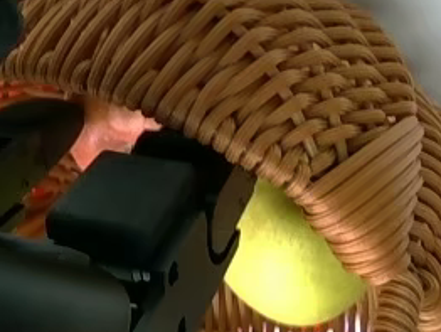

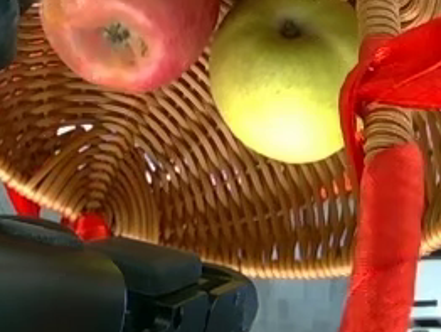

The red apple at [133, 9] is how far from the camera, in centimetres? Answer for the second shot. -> 19.7
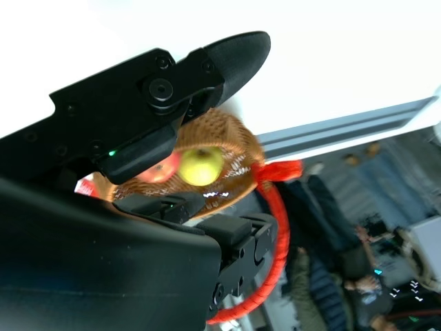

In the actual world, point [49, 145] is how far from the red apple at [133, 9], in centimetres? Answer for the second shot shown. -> 9.9
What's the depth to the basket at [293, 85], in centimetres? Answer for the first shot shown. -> 13.4
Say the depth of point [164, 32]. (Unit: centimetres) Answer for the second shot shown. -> 20.5
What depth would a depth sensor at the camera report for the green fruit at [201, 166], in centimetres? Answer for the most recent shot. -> 33.8
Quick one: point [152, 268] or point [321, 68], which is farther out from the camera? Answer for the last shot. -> point [321, 68]
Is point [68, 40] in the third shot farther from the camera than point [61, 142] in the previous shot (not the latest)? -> no
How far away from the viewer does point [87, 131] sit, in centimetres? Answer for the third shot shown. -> 7.1
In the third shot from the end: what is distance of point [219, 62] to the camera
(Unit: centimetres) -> 13.1
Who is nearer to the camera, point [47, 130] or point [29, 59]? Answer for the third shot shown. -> point [47, 130]
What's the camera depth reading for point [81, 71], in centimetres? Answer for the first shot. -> 13.4
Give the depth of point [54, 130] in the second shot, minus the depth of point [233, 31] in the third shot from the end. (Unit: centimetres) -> 14.3
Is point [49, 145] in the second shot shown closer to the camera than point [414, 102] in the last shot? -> yes
